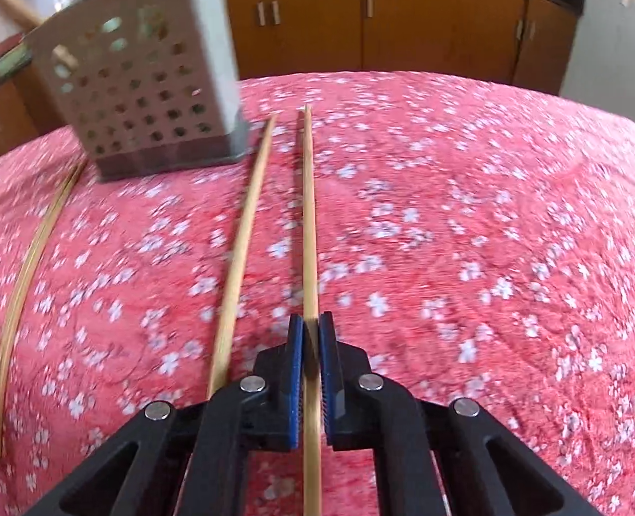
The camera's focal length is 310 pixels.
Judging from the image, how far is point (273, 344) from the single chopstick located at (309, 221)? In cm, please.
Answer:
6.4
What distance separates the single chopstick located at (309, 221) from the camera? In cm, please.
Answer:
15.4
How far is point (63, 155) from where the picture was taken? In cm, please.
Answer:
22.7
